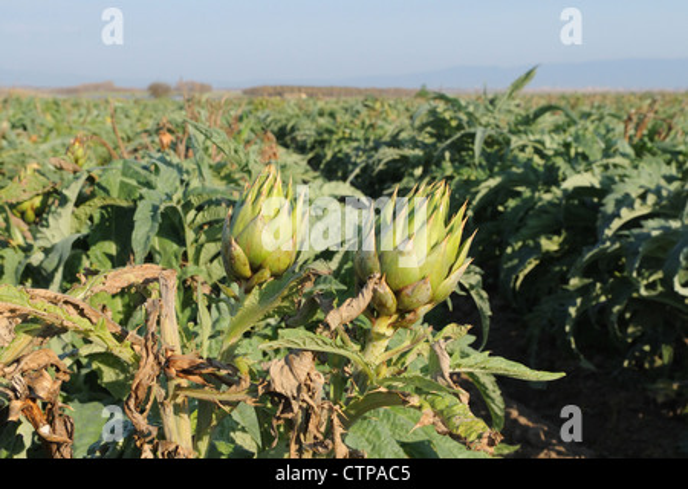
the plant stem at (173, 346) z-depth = 0.75 m.
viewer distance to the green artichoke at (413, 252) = 0.74 m.
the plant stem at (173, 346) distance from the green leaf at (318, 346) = 0.12 m.
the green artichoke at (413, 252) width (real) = 0.09 m.
